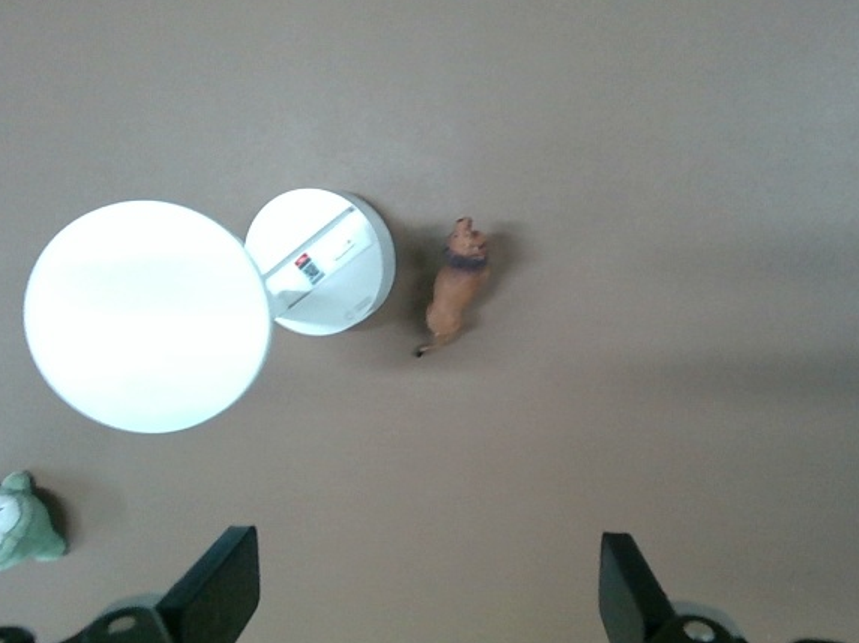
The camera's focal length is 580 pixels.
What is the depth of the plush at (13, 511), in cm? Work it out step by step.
Actual span ≈ 8.5 cm
Edge pixels: (7, 479), (24, 559)
Span in the image = √((24 − 7)² + (559 − 479)²) = 82 px
Distance from the camera = focal length × actual span / span in the image = 580 × 8.5 / 82 = 60.1 cm
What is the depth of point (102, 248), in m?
0.28
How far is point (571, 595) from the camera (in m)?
0.54
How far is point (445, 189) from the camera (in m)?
0.47
